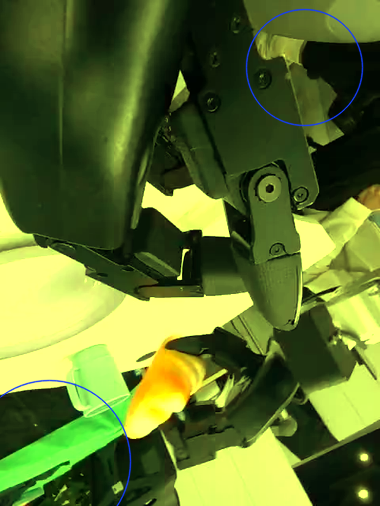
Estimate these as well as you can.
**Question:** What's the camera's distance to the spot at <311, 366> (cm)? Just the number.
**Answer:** 23.5

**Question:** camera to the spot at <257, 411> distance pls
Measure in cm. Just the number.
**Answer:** 25.9

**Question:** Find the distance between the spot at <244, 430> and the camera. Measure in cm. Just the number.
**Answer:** 26.1

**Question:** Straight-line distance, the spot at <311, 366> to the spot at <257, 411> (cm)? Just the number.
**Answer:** 6.4

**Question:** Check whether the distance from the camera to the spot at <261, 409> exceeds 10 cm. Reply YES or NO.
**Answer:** YES

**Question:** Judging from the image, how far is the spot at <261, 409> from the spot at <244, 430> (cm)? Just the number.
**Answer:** 2.3

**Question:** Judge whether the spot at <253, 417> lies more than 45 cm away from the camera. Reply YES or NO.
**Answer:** NO

